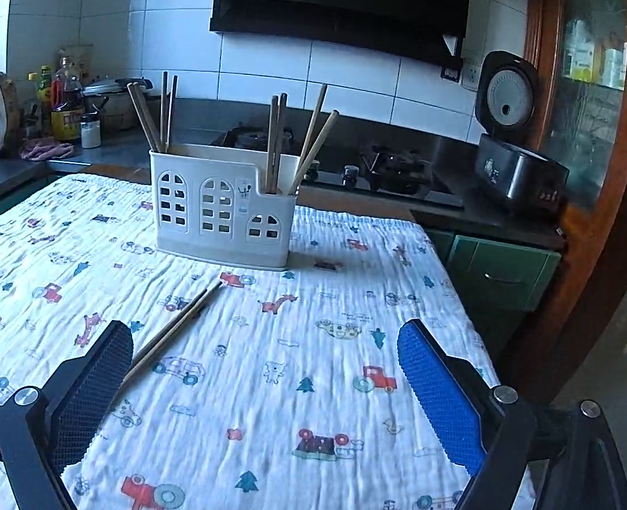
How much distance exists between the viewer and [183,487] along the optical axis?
20.0 cm

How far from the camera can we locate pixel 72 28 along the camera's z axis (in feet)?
3.10

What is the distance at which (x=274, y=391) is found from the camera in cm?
30.0

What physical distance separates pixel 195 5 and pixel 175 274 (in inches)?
44.80

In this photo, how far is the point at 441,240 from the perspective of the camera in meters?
0.86

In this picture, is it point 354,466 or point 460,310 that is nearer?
point 354,466

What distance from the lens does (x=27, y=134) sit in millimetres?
768

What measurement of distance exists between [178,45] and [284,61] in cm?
41.7

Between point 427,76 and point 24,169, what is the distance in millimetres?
1376

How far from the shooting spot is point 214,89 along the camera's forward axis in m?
1.17

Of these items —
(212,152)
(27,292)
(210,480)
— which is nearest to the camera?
(210,480)

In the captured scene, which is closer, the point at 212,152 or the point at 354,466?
the point at 354,466

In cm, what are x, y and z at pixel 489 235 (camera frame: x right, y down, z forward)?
(47.9, -4.3, 85.9)

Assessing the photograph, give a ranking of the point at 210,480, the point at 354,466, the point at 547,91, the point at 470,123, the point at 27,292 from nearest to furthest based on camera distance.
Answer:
the point at 210,480
the point at 354,466
the point at 27,292
the point at 547,91
the point at 470,123

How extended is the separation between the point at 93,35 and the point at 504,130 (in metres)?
1.66

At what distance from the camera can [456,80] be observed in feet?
3.75

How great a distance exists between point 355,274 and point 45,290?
41.9cm

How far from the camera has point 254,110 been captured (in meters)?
1.20

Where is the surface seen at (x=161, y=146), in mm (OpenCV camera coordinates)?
(-188, -135, 391)

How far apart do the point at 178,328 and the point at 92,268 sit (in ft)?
0.54

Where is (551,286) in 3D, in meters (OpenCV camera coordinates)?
(0.760, 0.112, 0.918)

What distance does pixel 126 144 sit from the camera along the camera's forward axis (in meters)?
0.96

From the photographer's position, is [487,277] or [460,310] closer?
[460,310]
